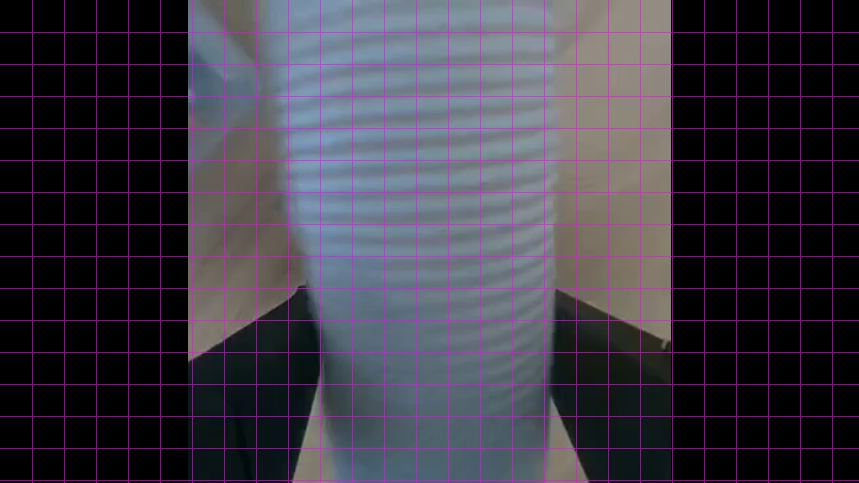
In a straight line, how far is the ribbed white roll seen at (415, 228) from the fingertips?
4.2 centimeters.
